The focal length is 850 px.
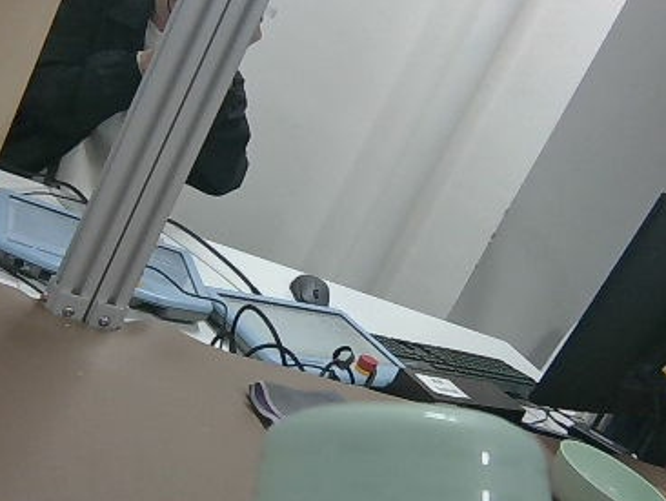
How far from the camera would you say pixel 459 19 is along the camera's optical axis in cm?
278.0

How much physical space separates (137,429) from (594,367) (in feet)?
2.364

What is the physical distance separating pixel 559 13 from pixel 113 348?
2.156m

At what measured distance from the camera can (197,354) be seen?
796 mm

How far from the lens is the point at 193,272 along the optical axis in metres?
1.235

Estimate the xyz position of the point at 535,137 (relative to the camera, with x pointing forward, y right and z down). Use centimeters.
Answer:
(252.3, 60.3, -33.5)

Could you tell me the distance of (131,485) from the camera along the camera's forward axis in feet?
1.818

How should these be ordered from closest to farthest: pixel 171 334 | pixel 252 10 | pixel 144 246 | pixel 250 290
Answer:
pixel 252 10, pixel 144 246, pixel 171 334, pixel 250 290

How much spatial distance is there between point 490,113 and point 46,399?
2.248m

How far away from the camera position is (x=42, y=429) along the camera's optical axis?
0.564 meters

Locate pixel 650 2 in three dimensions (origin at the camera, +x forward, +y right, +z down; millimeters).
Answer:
(2436, 910, -710)

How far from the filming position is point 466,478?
13.7cm

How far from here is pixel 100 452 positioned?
57.2cm

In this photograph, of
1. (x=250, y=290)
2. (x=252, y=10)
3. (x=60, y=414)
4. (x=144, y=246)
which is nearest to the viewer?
(x=60, y=414)

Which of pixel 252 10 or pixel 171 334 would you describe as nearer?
pixel 252 10

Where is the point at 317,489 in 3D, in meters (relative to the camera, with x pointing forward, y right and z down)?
(0.138, -0.003, 0.039)

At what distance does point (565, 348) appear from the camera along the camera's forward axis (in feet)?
3.584

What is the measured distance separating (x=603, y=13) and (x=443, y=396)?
166.1cm

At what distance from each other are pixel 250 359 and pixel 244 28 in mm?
330

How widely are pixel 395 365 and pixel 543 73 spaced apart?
60.49 inches

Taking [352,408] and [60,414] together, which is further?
[60,414]

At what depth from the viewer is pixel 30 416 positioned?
1.872 ft
